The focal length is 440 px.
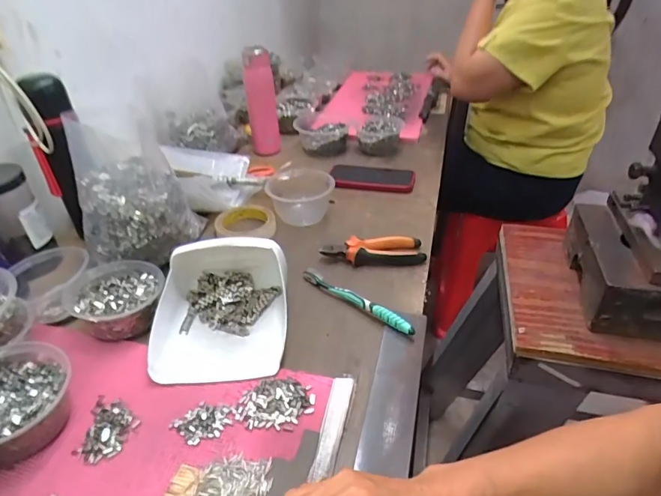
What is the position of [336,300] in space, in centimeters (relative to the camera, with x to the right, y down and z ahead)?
(0.8, 7.0, 59.4)

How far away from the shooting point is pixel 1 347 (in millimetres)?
441

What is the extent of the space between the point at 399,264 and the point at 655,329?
0.330 metres

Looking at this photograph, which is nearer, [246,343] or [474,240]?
[246,343]

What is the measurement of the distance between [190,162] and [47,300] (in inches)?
15.22

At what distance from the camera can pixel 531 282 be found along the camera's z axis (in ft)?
2.186

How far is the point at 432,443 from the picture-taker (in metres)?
1.108

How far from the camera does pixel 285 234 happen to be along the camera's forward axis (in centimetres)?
71.7

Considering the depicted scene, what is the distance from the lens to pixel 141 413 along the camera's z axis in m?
0.449

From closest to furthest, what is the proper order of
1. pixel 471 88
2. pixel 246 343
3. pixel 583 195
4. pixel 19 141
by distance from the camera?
pixel 246 343
pixel 19 141
pixel 471 88
pixel 583 195

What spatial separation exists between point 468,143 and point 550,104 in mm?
254

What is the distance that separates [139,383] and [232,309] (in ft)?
0.443

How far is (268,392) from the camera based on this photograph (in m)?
0.457

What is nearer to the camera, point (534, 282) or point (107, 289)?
point (107, 289)

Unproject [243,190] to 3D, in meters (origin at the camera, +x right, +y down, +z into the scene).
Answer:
(-0.162, -0.107, 0.824)

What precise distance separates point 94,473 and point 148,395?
0.280ft

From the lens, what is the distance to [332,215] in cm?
77.2

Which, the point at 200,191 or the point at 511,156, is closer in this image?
the point at 200,191

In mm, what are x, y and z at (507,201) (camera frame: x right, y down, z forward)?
(505, -133, 1253)

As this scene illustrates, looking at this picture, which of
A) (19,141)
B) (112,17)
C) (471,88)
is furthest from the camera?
(471,88)

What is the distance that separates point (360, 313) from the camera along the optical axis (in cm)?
57.2

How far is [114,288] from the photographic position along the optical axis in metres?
0.567

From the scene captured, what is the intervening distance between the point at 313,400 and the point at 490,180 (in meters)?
0.953
